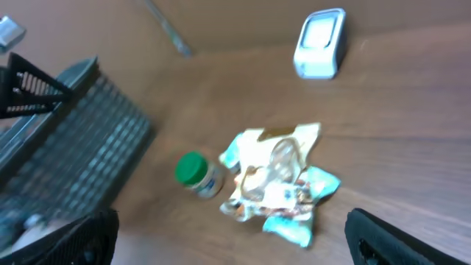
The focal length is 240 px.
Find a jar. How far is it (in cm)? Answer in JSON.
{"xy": [199, 174], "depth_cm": 45.1}
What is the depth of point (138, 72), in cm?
104.0
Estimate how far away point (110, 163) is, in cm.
65.0
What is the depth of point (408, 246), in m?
0.063
